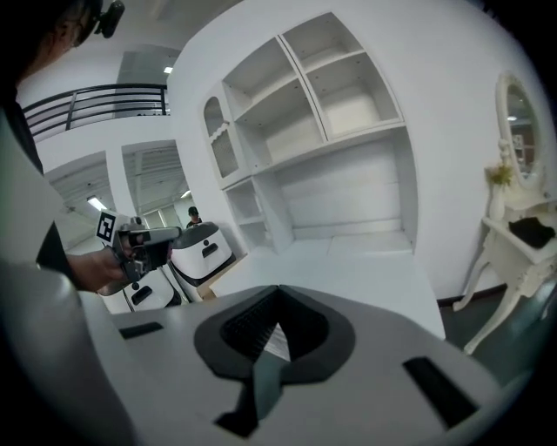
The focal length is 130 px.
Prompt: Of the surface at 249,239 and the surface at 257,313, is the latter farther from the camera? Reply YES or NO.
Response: NO.

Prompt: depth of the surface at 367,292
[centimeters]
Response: About 35.8 centimetres.

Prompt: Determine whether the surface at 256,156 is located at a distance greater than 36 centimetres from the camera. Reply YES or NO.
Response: YES.

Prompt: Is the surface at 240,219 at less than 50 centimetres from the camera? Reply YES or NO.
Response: NO.

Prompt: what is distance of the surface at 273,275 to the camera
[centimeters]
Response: About 62.7 centimetres.

